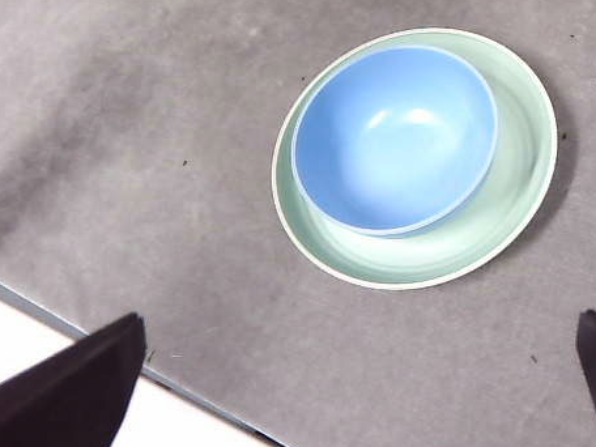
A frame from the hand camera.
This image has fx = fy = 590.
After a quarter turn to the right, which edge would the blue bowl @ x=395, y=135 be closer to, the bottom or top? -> Bottom.
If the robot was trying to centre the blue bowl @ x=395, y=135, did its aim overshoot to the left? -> Yes.
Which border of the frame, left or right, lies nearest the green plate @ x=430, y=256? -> Right.
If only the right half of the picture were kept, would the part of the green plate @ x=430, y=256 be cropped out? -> No.
